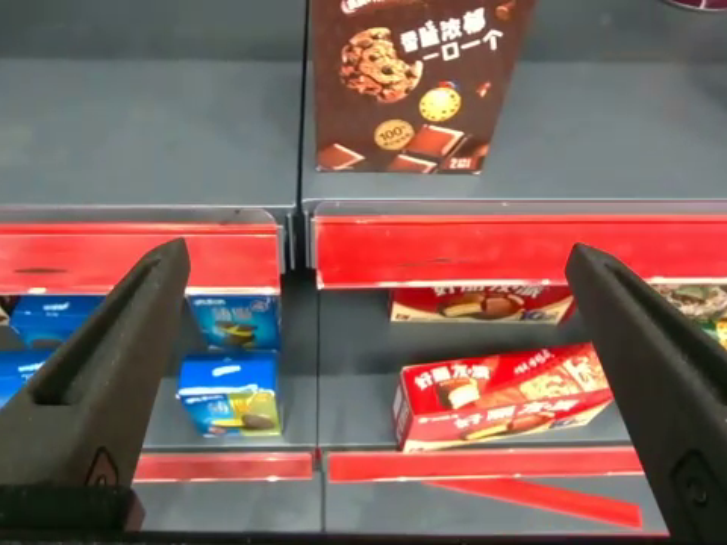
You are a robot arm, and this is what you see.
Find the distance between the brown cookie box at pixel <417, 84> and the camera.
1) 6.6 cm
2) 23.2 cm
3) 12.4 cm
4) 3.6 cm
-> 2)
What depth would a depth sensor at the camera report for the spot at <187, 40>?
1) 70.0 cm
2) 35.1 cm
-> 2)
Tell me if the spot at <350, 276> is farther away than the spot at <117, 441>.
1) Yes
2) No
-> 1)
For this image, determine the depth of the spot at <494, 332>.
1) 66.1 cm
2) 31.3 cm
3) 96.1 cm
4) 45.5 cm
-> 1)
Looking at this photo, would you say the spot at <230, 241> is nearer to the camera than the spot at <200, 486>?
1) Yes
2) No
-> 1)
